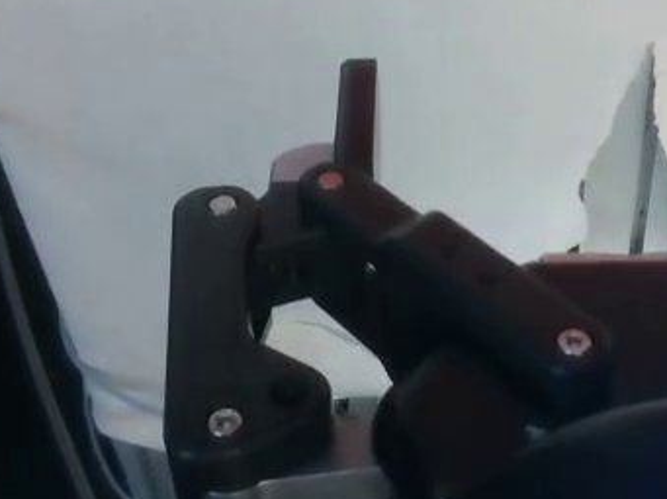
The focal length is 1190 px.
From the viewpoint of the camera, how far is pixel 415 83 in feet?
2.144

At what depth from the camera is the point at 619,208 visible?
2.305 ft

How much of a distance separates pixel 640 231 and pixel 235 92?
0.259 m

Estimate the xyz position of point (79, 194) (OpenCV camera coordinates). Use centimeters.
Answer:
(-15.3, -3.3, 74.0)

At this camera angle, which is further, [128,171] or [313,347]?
[313,347]

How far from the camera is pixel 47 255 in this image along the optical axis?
2.564 feet

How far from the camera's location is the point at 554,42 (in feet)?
2.051

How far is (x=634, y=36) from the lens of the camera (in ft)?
2.023

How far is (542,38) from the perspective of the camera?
624 mm

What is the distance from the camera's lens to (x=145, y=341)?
831 millimetres

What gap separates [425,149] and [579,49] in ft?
0.361

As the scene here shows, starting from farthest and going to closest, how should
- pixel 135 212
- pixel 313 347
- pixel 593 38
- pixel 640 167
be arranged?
pixel 313 347 → pixel 135 212 → pixel 640 167 → pixel 593 38

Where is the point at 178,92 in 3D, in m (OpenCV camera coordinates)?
(-0.086, -0.087, 0.677)

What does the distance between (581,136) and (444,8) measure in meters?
0.114

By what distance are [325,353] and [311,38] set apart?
244mm

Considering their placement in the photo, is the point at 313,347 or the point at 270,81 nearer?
the point at 270,81

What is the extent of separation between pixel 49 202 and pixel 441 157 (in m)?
0.243

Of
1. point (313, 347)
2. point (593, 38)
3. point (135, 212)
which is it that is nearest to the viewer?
point (593, 38)

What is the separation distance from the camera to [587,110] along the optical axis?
65.4 centimetres

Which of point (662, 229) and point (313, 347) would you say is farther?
point (313, 347)

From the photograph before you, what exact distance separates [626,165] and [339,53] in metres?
0.179

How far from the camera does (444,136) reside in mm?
678

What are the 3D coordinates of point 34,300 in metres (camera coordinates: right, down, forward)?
(-0.215, 0.037, 0.889)
